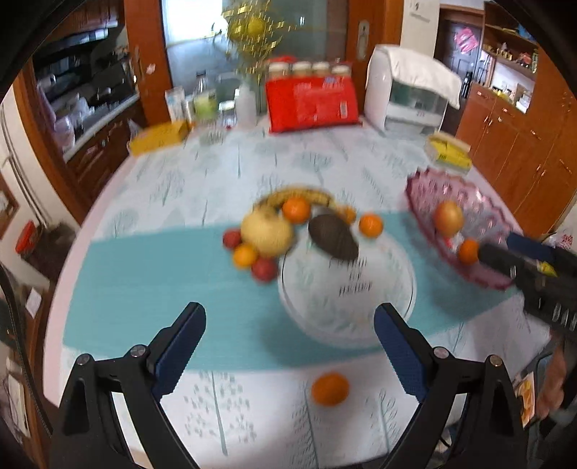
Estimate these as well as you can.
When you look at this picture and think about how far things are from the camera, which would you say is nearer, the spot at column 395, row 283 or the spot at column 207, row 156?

spot at column 395, row 283

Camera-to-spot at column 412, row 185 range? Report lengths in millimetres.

322

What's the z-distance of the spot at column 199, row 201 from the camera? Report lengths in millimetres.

389

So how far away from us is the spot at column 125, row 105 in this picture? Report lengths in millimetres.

1184

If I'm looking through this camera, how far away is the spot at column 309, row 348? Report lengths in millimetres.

237

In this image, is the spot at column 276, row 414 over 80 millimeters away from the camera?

Yes.

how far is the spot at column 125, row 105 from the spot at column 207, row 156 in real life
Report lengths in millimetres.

1619

